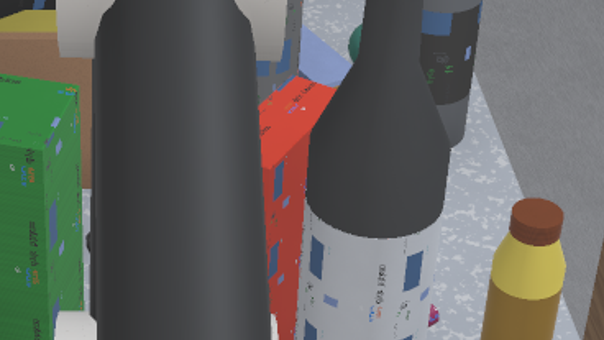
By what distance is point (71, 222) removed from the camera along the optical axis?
0.993 metres

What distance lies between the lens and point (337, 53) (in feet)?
4.362

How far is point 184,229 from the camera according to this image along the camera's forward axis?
0.672m

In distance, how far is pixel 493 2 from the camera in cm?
281.4

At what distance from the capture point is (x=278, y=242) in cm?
99.8

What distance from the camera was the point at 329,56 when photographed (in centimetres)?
132.5

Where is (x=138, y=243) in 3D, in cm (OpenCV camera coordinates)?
(-6.3, 2.9, 67.3)

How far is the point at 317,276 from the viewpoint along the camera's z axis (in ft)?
3.146

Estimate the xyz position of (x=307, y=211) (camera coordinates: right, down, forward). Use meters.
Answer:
(0.003, 0.022, 0.951)

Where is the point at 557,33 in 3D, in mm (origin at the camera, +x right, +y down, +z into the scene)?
(397, -212, 2742)

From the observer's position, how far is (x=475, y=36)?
1232 millimetres

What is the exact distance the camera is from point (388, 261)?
0.937 meters
